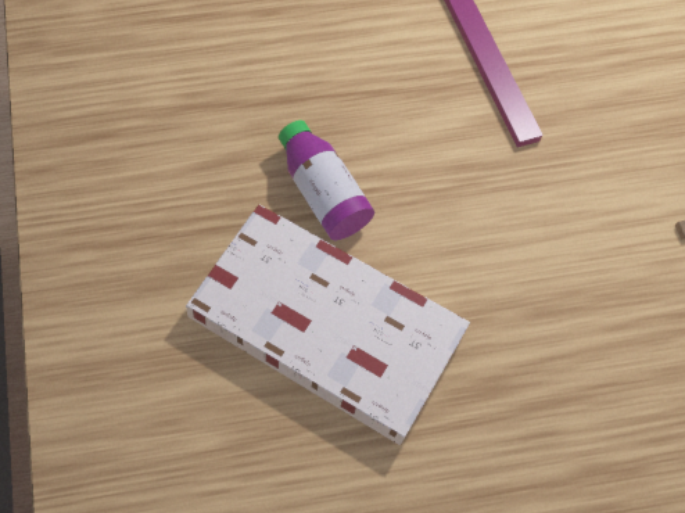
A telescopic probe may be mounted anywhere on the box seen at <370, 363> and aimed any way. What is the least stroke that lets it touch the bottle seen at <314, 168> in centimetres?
about 0.9 cm
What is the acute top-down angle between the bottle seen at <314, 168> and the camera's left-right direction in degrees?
about 60°
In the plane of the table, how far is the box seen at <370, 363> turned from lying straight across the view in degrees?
about 30°
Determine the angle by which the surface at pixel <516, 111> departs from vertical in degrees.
about 90°
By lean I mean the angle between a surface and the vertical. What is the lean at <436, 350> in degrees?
about 90°
